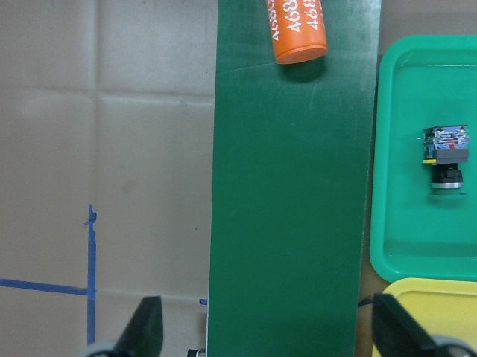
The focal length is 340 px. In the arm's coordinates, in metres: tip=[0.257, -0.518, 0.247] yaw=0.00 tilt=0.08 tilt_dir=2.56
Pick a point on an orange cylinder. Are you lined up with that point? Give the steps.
Orange cylinder: pixel (297, 25)
Going straight down, the gripper lands at: (264, 229)
Error right in the image ≈ 0.029 m
Error up in the image ≈ 0.177 m
Image right, in the arm's axes = (cos(yaw), sin(yaw)) = (cos(0.00), sin(0.00)) = (1.000, 0.000)
Image up, in the arm's axes = (-sin(yaw), cos(yaw)) = (0.000, 1.000)
Move = error right * image right + error up * image up = 0.029 * (1.000, 0.000) + 0.177 * (0.000, 1.000) = (0.029, 0.177) m
Target = tip + move = (0.257, -0.518) + (0.029, 0.177) = (0.286, -0.341) m
Distance to move = sqrt(0.029^2 + 0.177^2) = 0.179 m
Lined up (within 0.02 m)? 0.179 >= 0.02, so no
